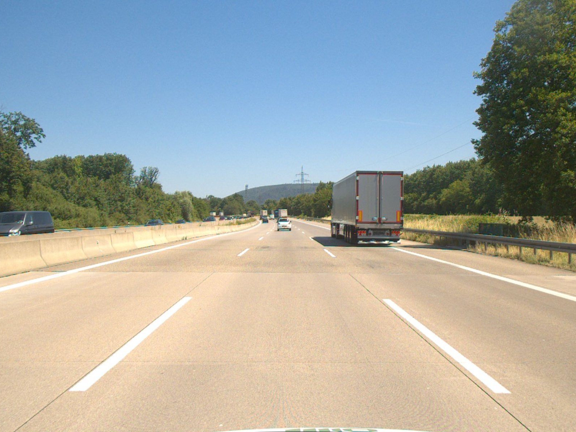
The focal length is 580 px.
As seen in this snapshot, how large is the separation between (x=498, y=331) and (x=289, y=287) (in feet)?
18.8

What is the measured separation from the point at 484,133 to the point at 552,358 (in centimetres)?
2836

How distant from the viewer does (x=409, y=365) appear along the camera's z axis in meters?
6.21

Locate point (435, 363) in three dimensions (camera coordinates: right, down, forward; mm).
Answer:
(1576, 1501, 6190)

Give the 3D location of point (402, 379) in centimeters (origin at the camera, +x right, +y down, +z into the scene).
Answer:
(109, 148, 551)

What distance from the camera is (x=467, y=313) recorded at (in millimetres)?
9397

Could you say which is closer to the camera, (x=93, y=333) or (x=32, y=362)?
(x=32, y=362)

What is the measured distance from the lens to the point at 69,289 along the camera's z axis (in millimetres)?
12383

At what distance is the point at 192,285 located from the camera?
13.1 metres

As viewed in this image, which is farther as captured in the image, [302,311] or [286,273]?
[286,273]

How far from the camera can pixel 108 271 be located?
1636 cm

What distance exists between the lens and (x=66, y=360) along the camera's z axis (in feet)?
20.5

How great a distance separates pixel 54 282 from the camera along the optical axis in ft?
44.5

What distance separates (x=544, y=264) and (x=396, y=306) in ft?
37.5

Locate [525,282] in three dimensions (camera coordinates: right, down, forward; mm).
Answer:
(5828, 1544, 14150)

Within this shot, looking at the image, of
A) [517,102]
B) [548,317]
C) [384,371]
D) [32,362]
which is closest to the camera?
[384,371]

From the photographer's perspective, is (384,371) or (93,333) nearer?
(384,371)

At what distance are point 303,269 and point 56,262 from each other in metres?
7.61

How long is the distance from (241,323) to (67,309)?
3.23 metres

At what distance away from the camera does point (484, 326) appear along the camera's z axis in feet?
26.9

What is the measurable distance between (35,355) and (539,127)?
27.1 metres

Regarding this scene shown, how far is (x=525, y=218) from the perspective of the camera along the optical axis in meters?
33.3

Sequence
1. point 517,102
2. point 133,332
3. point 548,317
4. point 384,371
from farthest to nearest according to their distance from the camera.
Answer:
point 517,102 → point 548,317 → point 133,332 → point 384,371
